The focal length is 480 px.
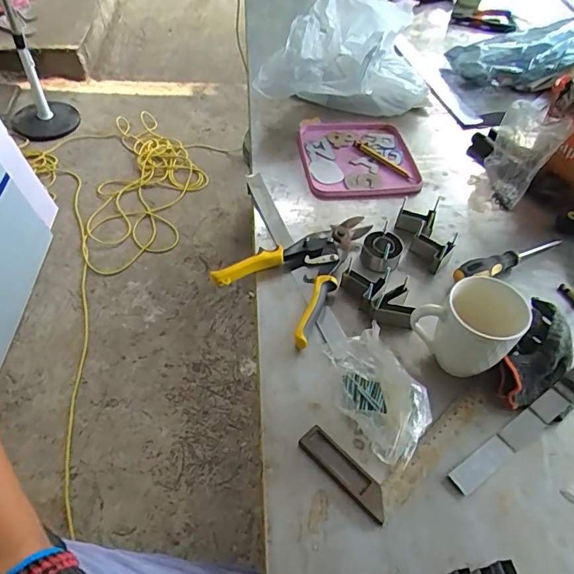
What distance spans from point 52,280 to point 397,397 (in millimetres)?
1418

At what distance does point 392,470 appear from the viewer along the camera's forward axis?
19.19 inches

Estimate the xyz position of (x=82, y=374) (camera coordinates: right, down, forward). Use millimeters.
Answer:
(-585, 251, 1378)

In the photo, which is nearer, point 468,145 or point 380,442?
point 380,442

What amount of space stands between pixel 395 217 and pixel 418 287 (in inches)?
5.23

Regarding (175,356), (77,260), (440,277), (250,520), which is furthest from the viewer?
(77,260)

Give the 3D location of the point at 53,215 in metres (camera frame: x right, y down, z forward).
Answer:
(-0.824, -0.253, 1.694)

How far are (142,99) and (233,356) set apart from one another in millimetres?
1396

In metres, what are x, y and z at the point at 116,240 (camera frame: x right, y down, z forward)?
(-0.609, -0.167, 1.718)

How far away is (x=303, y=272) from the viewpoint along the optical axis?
685 mm

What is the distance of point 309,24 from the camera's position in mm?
838

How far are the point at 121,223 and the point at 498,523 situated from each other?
5.289 feet

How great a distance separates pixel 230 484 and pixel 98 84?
193.4cm

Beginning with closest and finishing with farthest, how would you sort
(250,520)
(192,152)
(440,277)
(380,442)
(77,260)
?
(380,442) → (440,277) → (250,520) → (77,260) → (192,152)

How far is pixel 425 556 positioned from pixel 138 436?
0.985 m

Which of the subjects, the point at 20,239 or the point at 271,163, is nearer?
the point at 271,163

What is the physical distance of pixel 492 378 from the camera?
0.553 m

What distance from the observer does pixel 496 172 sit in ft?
2.746

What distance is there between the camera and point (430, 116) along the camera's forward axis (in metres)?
0.950

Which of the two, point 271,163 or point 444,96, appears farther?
point 444,96

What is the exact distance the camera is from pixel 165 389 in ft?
4.455

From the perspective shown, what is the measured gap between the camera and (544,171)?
79.7cm

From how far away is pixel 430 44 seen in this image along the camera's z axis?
1228 millimetres
